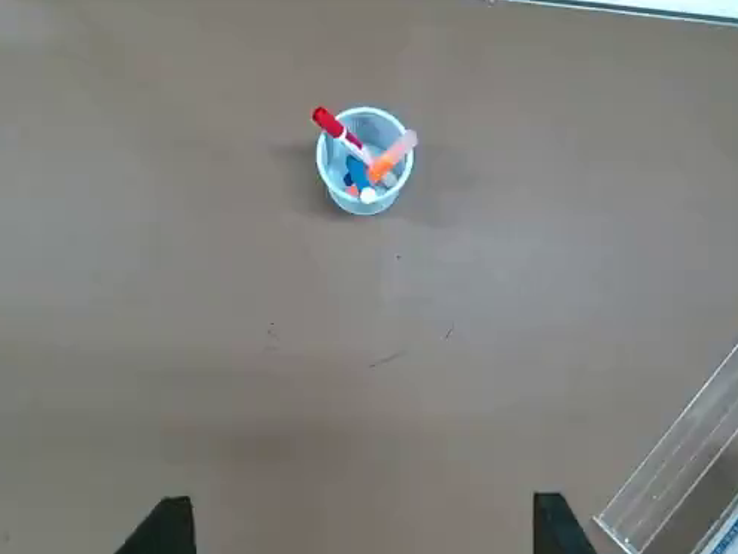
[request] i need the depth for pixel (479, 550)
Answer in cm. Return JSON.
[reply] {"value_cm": 61.7}
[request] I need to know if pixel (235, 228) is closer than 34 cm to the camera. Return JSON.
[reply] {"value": false}
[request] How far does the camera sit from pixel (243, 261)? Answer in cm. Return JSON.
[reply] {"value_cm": 64.0}
